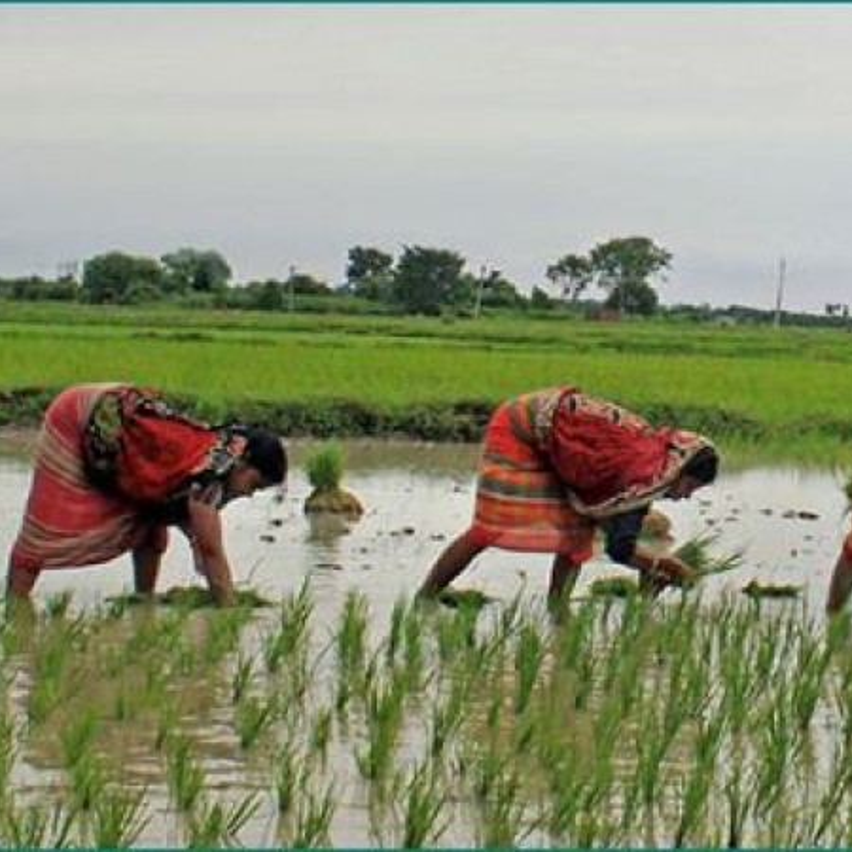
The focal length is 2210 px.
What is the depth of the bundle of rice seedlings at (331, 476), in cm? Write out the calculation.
Endpoints: (334, 442), (334, 515)
Actual size ≈ 36.0 cm
Size in pixels = 515 - 442 = 73 px
Distance = focal length × actual size / size in pixels = 2210 × 36.0 / 73 = 1089.9 cm
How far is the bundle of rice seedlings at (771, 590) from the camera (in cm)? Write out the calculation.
Endpoints: (741, 588), (800, 593)
Actual size ≈ 22.1 cm
Size in pixels = √((800 - 741)² + (593 - 588)²) = 59 px
Distance = focal length × actual size / size in pixels = 2210 × 22.1 / 59 = 827.8 cm
